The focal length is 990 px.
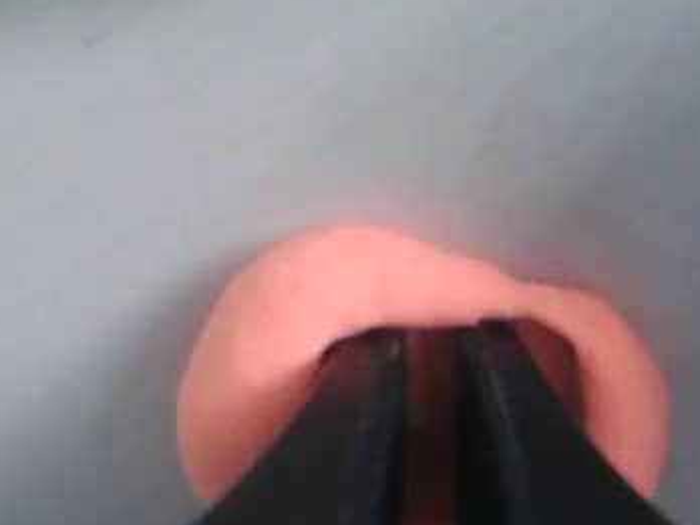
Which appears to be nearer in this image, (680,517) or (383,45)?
(383,45)

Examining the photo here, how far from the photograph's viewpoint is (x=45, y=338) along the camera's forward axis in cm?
13.3

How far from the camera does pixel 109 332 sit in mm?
132

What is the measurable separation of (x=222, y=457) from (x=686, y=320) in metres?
0.058

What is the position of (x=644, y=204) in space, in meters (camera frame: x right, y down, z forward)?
(0.035, -0.007, 0.116)

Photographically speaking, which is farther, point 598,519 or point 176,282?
point 176,282

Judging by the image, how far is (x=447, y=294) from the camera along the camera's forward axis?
11.2cm

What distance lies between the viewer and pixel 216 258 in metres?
0.125

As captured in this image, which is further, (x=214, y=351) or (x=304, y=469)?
(x=214, y=351)

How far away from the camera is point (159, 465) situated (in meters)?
0.140

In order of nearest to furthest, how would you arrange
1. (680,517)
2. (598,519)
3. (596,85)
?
(598,519) → (596,85) → (680,517)

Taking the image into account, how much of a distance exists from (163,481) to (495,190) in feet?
0.201

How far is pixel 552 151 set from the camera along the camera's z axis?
0.114 metres

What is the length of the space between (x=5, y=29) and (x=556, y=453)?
0.253 ft

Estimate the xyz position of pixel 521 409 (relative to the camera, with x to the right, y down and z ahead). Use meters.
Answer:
(0.016, 0.014, 0.095)

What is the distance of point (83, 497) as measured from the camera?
144mm

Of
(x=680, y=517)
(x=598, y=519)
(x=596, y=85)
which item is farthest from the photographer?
(x=680, y=517)

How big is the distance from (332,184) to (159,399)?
3.9 cm

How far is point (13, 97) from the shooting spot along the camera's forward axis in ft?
0.391

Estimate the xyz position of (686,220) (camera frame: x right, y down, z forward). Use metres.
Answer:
(0.040, -0.005, 0.116)

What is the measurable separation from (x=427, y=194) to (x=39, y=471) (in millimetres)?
66

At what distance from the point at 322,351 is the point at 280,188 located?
21mm

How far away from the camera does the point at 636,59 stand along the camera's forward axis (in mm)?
108
